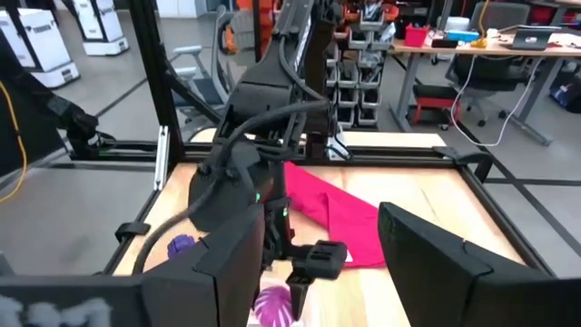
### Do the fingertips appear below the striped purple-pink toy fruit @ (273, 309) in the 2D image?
No

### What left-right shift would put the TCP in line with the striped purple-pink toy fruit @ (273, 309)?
Left 32mm

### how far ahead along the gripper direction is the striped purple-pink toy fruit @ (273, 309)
Approx. 170mm

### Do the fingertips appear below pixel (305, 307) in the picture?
No

